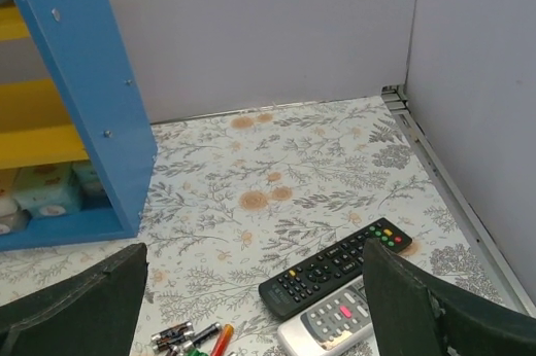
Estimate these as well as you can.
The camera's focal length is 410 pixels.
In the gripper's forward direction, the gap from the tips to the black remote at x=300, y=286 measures 12 cm.
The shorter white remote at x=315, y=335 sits 27 cm from the gripper's fingertips.
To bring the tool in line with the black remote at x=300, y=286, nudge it right.
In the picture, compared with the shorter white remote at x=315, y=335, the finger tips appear higher.
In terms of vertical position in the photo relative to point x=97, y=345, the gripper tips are further up.
